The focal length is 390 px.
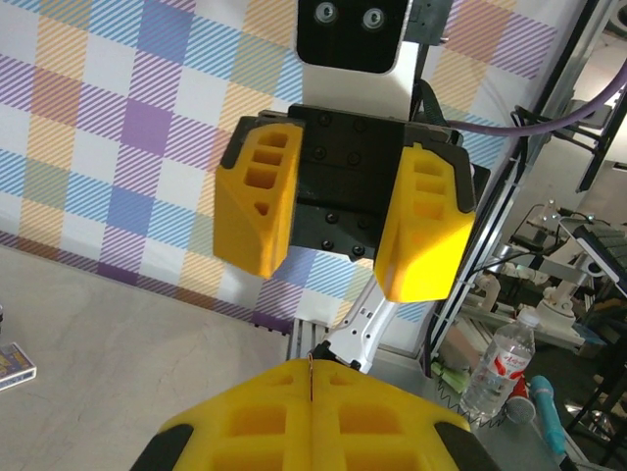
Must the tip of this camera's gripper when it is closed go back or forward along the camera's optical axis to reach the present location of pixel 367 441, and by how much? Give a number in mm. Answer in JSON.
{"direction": "back", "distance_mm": 33}

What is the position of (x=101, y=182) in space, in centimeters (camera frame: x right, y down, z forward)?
(-42.0, -11.1, 77.7)

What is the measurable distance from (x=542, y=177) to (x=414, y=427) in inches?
198.70

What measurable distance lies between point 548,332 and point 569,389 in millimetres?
2024

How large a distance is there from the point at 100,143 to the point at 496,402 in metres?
0.897

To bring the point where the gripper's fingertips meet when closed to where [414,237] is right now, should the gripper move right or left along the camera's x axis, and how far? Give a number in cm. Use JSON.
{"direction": "right", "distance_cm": 3.1}

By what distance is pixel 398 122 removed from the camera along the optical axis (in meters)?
0.165

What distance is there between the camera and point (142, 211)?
2.602 feet

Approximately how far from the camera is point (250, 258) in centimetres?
11.8

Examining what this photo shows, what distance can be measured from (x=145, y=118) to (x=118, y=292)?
338 millimetres

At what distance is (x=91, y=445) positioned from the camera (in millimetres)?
439

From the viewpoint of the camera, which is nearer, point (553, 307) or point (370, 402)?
point (370, 402)

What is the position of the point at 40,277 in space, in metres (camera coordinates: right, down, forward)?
(-0.485, 0.073, 0.691)

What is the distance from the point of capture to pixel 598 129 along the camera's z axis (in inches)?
26.10

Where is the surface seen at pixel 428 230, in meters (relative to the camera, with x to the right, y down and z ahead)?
(0.037, -0.002, 0.117)

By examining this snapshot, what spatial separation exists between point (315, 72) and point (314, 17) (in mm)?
23

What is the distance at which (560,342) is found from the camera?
47.80 inches

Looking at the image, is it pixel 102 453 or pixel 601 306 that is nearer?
pixel 102 453

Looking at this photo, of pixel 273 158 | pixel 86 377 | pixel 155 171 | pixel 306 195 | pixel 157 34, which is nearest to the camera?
pixel 273 158

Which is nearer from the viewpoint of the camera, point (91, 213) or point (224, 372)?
point (224, 372)

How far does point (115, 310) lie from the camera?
675 millimetres

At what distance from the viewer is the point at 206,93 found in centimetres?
71.7

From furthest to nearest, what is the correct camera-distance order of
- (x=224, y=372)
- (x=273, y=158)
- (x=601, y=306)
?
(x=601, y=306) → (x=224, y=372) → (x=273, y=158)

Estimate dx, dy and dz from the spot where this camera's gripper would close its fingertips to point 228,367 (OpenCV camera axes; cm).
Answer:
(-13.2, 18.2, 54.5)

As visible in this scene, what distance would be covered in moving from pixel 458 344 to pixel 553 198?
433.8cm

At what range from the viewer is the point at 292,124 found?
0.158m

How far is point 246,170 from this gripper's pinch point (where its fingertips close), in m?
0.071
